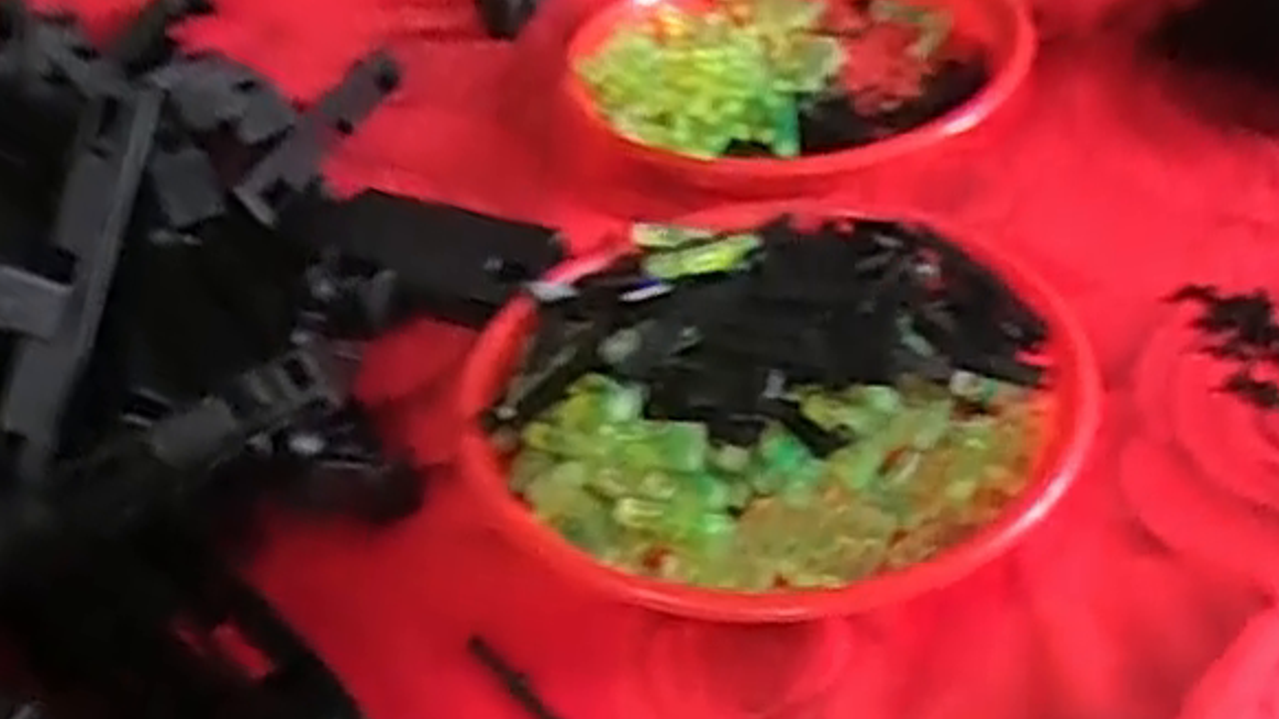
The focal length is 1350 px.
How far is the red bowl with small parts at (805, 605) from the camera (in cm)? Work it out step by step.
Opposite edges: (453, 435), (1104, 389)
Physical span ≈ 26.5 cm
Apparent span = √((1104 - 453)² + (435 - 389)²) = 653 px
Distance from the camera = focal length × physical span / apparent span = 1350 × 26.5 / 653 = 54.8 cm
